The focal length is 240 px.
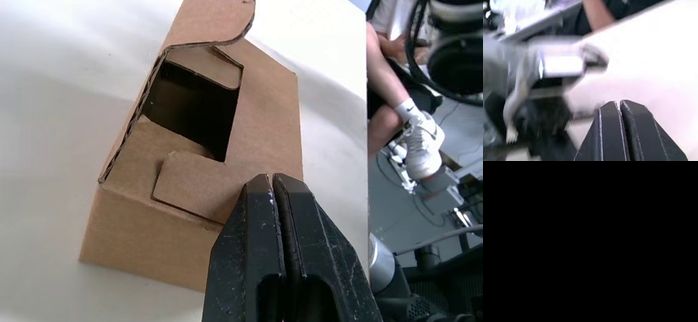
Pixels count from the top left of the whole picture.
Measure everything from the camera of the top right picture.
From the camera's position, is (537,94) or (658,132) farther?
(537,94)

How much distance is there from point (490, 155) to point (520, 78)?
0.07m

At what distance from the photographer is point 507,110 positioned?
0.731 feet

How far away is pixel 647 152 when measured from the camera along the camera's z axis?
2.46 inches

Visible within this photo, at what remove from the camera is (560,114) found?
21.2 centimetres

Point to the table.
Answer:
[673, 45]

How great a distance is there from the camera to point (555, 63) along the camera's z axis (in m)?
0.18

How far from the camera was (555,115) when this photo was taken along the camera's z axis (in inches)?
8.28

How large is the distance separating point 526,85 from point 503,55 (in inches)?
3.10

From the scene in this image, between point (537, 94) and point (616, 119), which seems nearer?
point (616, 119)

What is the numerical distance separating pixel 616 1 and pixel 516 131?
0.77m

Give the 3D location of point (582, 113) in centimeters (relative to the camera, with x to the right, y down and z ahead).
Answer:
(-0.8, 3.2, 22.9)

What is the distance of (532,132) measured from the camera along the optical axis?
0.21 meters

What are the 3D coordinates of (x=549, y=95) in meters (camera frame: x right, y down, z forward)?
(-0.036, 0.013, 0.210)

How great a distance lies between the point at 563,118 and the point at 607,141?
149mm

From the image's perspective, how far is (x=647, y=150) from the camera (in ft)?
0.21

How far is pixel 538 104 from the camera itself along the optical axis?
0.688 ft
